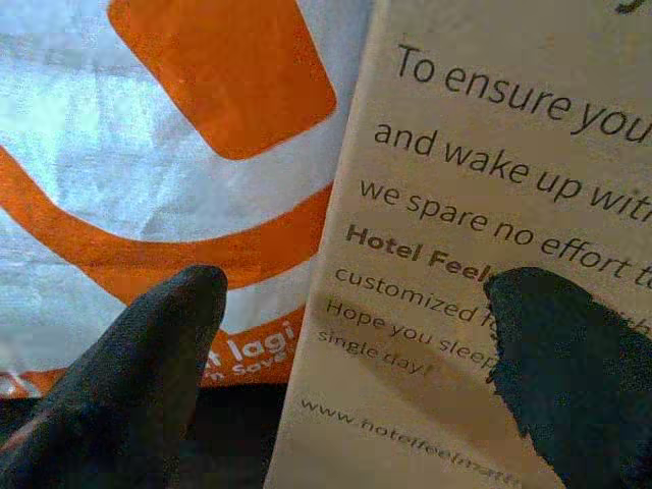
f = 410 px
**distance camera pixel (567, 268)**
9.7 centimeters

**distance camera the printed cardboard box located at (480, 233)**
9.7 centimeters

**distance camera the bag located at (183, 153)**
14.8 centimeters

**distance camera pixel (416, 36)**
8.1 centimeters

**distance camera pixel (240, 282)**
18.0 centimeters

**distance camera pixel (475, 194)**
9.3 centimeters

